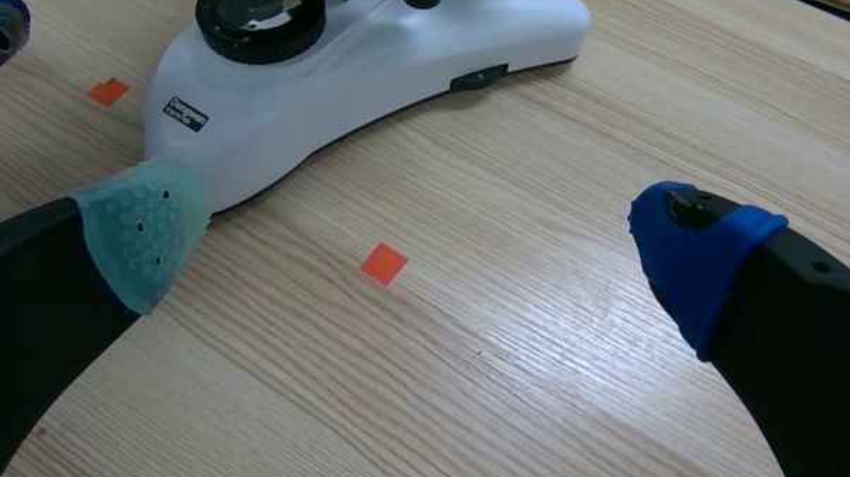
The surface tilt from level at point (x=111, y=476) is 0°.
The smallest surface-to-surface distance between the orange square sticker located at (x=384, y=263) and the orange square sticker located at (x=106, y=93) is 19.7 cm.
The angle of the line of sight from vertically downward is 26°.
